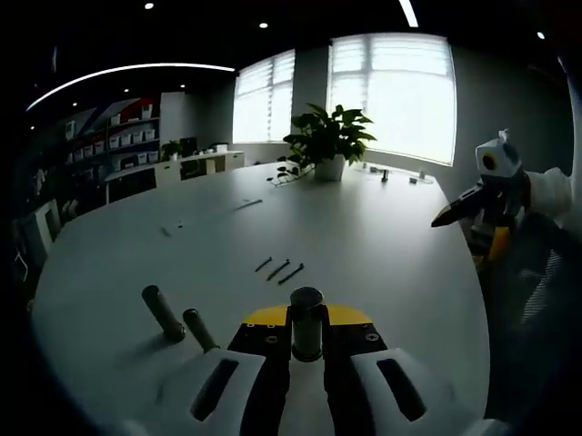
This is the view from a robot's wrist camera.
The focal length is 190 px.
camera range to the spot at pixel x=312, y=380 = 125 mm
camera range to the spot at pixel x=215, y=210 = 479 mm
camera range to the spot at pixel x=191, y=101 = 4008 mm
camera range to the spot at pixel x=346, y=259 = 303 mm
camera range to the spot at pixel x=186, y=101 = 3901 mm
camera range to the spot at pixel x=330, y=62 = 2099 mm
